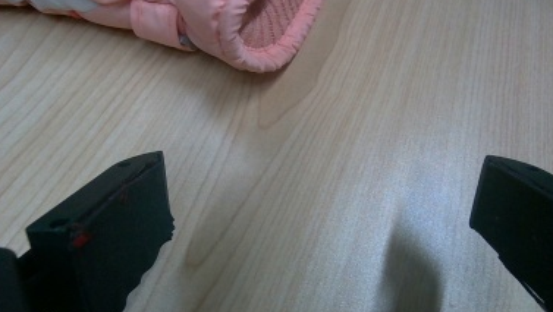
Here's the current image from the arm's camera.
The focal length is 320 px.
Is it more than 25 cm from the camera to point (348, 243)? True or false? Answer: false
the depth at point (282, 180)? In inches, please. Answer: 4.6 in or so.
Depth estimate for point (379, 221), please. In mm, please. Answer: Somewhere near 109 mm.
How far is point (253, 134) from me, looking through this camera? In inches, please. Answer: 5.0 in or so.
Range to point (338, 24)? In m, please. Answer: It's about 0.159 m away.
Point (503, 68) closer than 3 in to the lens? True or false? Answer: false
